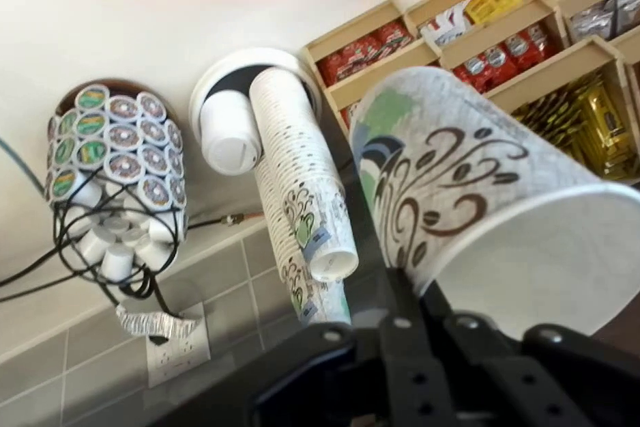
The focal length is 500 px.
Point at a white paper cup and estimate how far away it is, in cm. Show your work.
Pixel: (228, 127)
Opposite edges: (223, 90), (236, 175)
Apparent size = √((236 − 223)² + (175 − 90)²) = 86 px
True size ≈ 13.1 cm
Distance = focal length × true size / apparent size = 500 × 13.1 / 86 = 76.2 cm
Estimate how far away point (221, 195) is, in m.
0.895
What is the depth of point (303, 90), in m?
0.771
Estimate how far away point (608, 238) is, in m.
0.173
